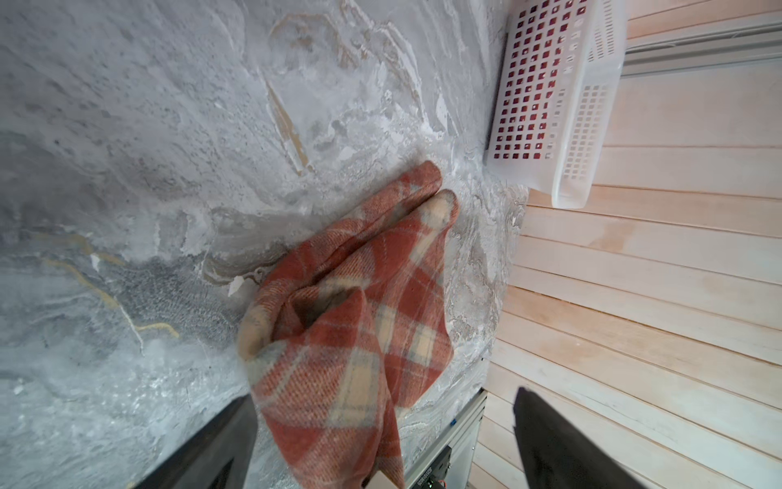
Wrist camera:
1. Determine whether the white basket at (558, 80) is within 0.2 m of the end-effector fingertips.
No.
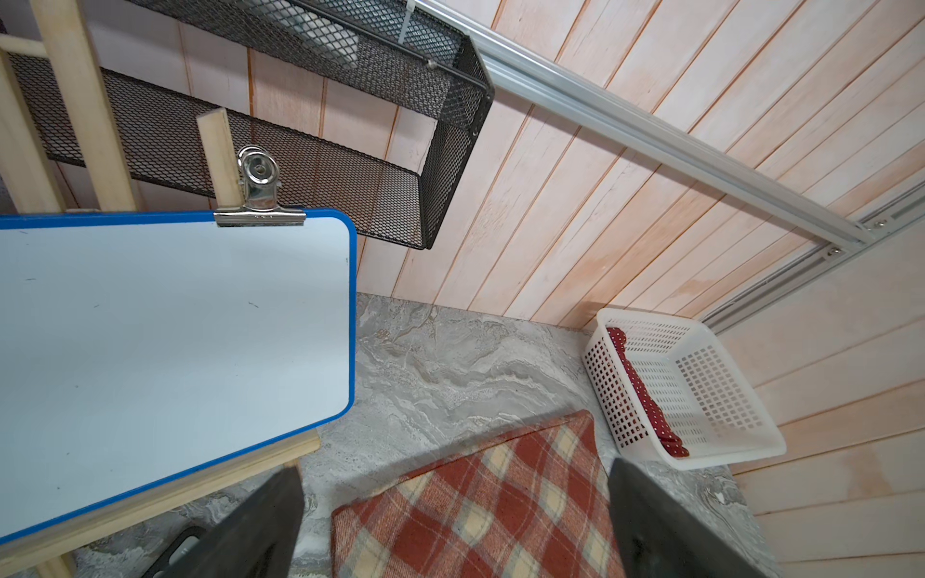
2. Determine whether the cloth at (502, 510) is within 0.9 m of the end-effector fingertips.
Yes.
